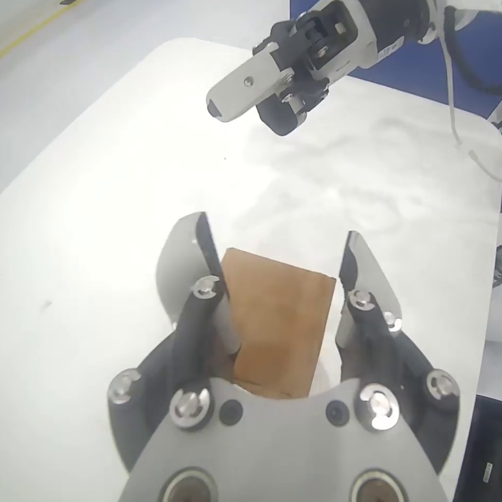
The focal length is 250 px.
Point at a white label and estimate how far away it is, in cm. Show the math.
Location: (398, 43)
Opposite edges: (378, 57), (404, 39)
Apparent span = √((404 − 378)² + (57 − 39)²) = 32 px
True span ≈ 2.2 cm
Depth = focal length × true span ÷ apparent span = 250 × 2.2 ÷ 32 = 17.2 cm
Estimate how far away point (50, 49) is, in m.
1.697
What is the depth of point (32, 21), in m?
1.890
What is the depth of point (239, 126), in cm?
35.2
